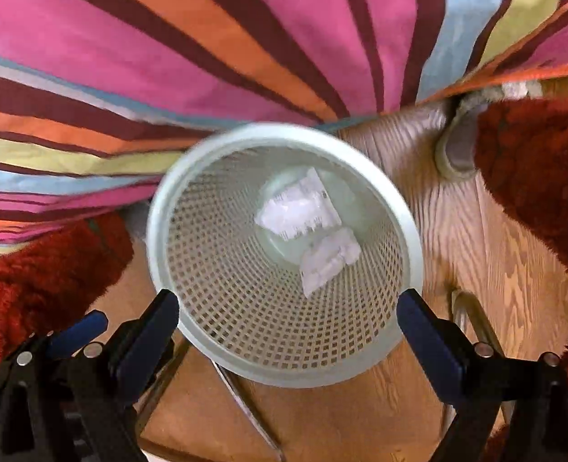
Estimate how far the surface at (x=150, y=127) lies from the surface at (x=177, y=246) in the physical scene.
A) 92 mm B) 49 mm C) 170 mm
C
Work out how far the surface at (x=370, y=382) is from the camera's viewpoint.
A) 903 mm B) 485 mm C) 1678 mm
B
If you measured straight from the surface at (x=144, y=68) to the surface at (x=253, y=77) with a ruler, what would you get?
A) 28 mm B) 51 mm
B
Report the depth value at the surface at (x=177, y=246).
A) 280 mm B) 140 mm C) 70 mm D) 559 mm
A
Depth of the surface at (x=347, y=32) from the viewer?
A) 55 mm B) 89 mm
B
Can you measure the surface at (x=246, y=262) to the surface at (x=347, y=32)?
A) 335 mm B) 198 mm
A
